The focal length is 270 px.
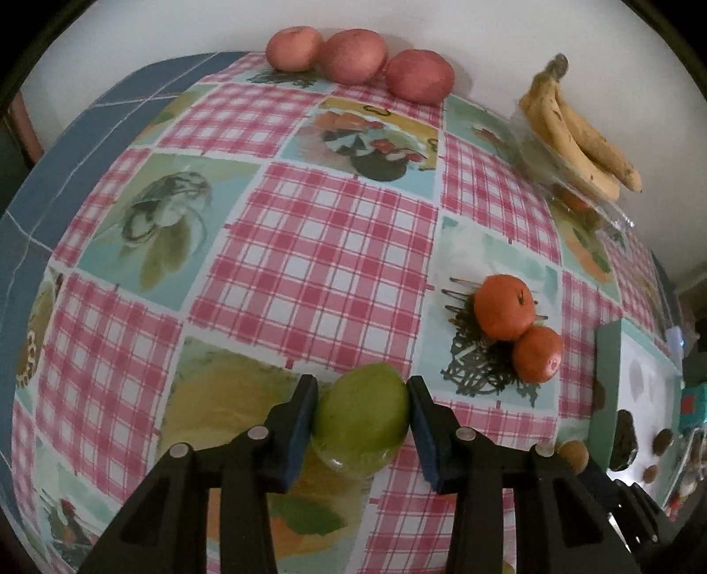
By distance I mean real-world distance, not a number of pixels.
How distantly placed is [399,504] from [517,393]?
3.86 inches

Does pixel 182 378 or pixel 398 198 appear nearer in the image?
pixel 182 378

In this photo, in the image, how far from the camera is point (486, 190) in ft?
0.626

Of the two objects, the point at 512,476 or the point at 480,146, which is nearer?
the point at 512,476

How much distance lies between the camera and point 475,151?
216 mm

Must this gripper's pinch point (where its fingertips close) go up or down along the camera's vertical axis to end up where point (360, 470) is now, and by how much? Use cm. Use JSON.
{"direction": "down", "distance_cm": 2.6}

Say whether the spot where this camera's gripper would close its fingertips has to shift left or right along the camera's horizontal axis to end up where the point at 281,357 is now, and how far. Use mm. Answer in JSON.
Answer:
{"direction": "left", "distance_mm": 37}

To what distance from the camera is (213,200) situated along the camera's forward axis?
14.7 cm

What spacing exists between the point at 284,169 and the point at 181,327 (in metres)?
0.121

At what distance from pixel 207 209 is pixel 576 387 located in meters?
0.295

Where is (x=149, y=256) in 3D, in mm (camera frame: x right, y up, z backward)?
(-128, 33, -128)

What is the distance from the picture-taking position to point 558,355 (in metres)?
0.126

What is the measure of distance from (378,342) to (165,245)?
14.0 centimetres

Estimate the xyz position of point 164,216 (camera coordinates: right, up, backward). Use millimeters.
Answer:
(-128, 62, -138)

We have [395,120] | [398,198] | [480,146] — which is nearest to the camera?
[398,198]

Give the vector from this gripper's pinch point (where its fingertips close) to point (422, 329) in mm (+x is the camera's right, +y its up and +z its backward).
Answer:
(35, 24, -16)

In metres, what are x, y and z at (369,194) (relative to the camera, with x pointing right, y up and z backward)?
(0.007, 0.076, -0.167)

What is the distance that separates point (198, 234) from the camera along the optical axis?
0.139 m

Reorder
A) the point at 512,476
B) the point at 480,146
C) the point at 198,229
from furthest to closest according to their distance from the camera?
the point at 480,146 > the point at 198,229 > the point at 512,476

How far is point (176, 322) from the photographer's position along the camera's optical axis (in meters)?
0.121

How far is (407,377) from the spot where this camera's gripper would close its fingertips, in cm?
2.6

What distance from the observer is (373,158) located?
178 mm

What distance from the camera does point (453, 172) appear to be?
0.625ft

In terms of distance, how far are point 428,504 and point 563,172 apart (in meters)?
0.291

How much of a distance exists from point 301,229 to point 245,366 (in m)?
0.083

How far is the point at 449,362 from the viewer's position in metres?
0.144
